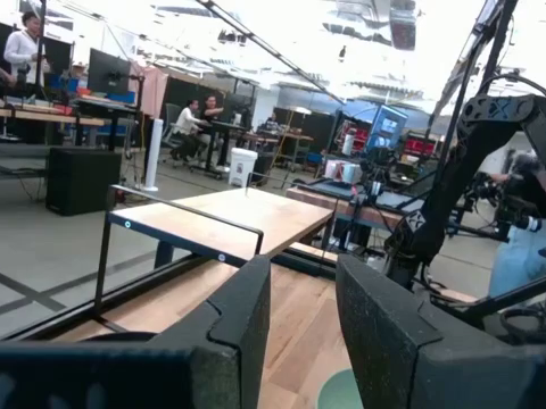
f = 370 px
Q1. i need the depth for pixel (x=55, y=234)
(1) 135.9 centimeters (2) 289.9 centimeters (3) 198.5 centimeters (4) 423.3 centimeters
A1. 2

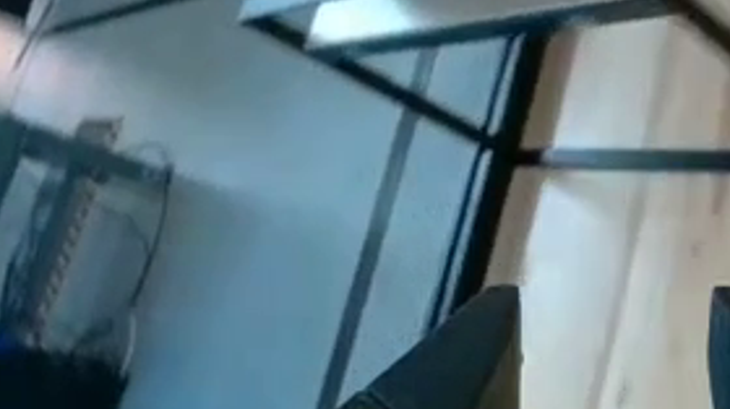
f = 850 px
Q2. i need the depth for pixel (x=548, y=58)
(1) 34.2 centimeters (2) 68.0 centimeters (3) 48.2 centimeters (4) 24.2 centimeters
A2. 3

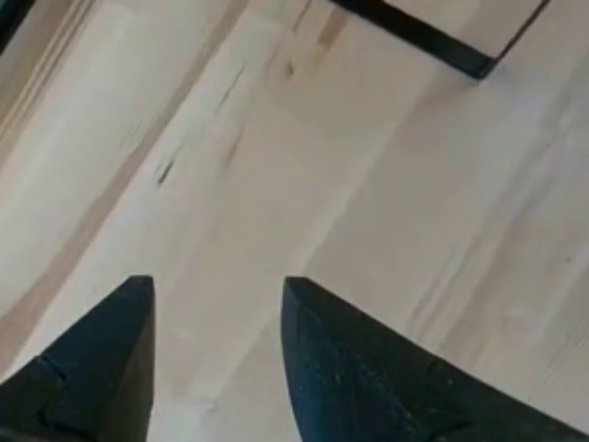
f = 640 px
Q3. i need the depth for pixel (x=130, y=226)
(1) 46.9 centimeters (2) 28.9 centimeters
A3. 2

